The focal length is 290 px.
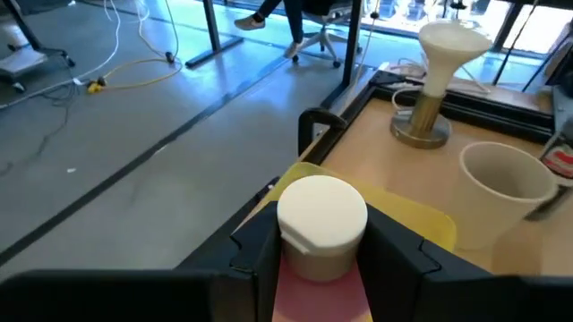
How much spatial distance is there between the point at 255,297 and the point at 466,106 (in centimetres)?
61.2

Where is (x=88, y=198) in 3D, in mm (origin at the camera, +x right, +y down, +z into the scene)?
(-1067, 182, 1525)

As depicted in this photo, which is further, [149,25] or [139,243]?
[149,25]

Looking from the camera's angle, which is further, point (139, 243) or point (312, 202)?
point (139, 243)

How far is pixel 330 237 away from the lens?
0.082 metres

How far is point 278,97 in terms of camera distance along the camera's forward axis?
2.237m

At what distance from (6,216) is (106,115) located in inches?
34.86

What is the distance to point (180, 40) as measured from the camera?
3.055 meters

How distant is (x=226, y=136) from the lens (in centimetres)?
190.2

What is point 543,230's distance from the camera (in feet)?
1.174

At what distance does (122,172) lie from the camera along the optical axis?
1.663m

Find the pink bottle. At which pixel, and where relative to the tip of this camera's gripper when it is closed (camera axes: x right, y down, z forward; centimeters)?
(320, 234), offset (-0.1, 0.1, -2.7)

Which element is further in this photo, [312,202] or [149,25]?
[149,25]

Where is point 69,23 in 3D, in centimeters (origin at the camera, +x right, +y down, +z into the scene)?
(-262.3, -167.4, 342.1)

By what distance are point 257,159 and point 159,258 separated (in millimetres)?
746

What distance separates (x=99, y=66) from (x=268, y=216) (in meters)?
3.206

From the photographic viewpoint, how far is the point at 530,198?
0.933 feet

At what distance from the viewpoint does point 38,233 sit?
136.8 centimetres
